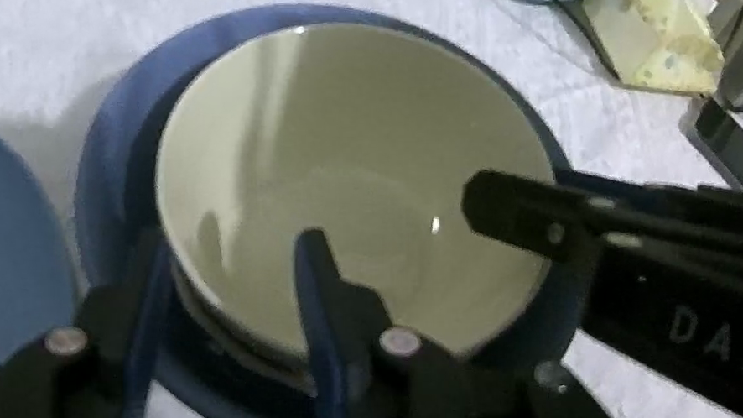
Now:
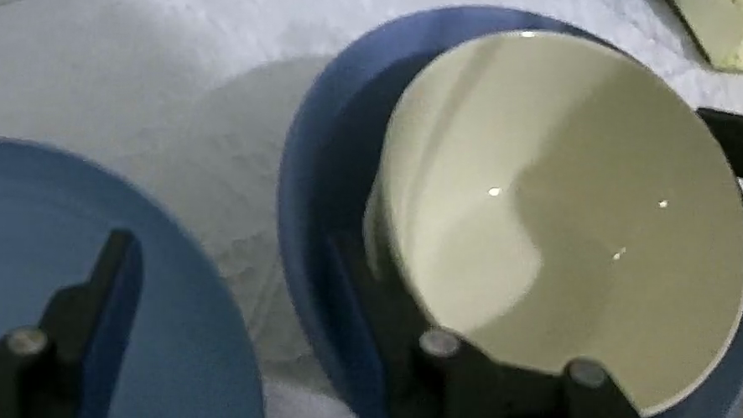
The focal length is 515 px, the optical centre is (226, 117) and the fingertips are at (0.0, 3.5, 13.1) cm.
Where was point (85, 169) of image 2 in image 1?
out of view
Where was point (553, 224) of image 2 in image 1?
[379, 205]
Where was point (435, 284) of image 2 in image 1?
[243, 249]
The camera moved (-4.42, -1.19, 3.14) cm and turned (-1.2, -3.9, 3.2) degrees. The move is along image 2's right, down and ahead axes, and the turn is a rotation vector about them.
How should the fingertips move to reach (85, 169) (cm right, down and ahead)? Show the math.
Match in image 1: out of view, so can't triangulate
Estimated depth ≈ 17.5 cm
Right of the camera = (x − centre x) × depth / focal length = (85 − 226) × 17.5 / 515 = -4.8 cm
Down from the camera = (y − centre y) × depth / focal length = (169 − 117) × 17.5 / 515 = 1.8 cm
Offset = (right, down, depth) − fingertips = (-4.8, 1.8, 17.5) − (0.0, 3.5, 13.1) = (-4.8, -1.7, 4.4) cm
Is that point where the fingertips would close? no
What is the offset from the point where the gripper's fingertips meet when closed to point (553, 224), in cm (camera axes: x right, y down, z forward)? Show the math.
Match in image 1: (379, 205)
Lens distortion: too large to triangulate
Estimated depth ≈ 15.1 cm
Right of the camera ≈ 11.4 cm
Down from the camera ≈ 3.8 cm
Offset = (right, down, depth) − fingertips = (11.4, 3.8, 15.1) − (0.0, 3.5, 13.1) = (11.4, 0.3, 2.0) cm
Is that point where the fingertips would close? no
